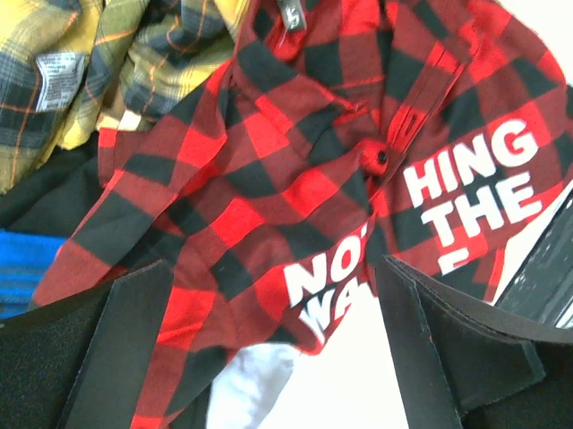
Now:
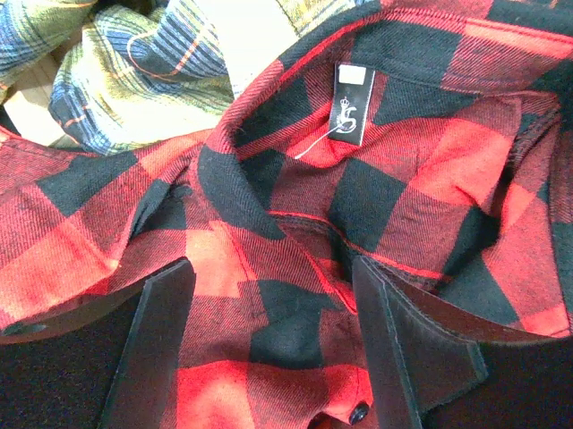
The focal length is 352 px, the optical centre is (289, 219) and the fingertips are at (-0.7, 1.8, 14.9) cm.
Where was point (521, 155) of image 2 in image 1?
out of view
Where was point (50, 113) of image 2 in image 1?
[130, 111]
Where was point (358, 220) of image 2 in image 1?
[326, 72]
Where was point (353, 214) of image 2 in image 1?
[322, 71]
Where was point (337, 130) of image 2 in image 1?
[290, 27]
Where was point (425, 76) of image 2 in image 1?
out of view
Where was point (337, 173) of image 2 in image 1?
[301, 60]
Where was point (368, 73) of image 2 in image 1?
out of view
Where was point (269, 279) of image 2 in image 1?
[300, 119]
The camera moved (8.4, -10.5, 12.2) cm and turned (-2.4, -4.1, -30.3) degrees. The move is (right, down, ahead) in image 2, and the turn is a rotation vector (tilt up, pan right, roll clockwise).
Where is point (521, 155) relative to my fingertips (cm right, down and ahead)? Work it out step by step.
Same point in image 1: out of view, so can't triangulate
Estimated depth ≈ 15.4 cm
Right of the camera ≈ 10.3 cm
Down from the camera ≈ -2.9 cm
Offset = (right, down, depth) - fingertips = (10.3, -2.9, 15.4) - (-0.7, 1.8, 14.9) = (11.0, -4.7, 0.5) cm
Between the fingers? no
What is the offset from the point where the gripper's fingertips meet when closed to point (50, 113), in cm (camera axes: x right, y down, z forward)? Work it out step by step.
Same point in image 1: (130, 111)
Lens distortion: small
Corrected for the turn = (130, 111) rotated by (2.4, 4.1, 30.3) degrees = (234, 39)
Parallax in x = 234 - 50 = 184 px
Pixels from centre = 234 - 289 = -55 px
Depth = (focal length · move right - pixels from centre · move ahead) / parallax = (352 · 8.4 - (-55) · 12.2) / 184 = (2956.8 - (-671)) / 184 = 3627.8 / 184 = 19.7 cm
Right of the camera ≈ -13.6 cm
Down from the camera ≈ -6.0 cm
Offset = (right, down, depth) - fingertips = (-13.6, -6.0, 19.7) - (-0.7, 1.8, 14.9) = (-12.9, -7.8, 4.8) cm
Between the fingers? no
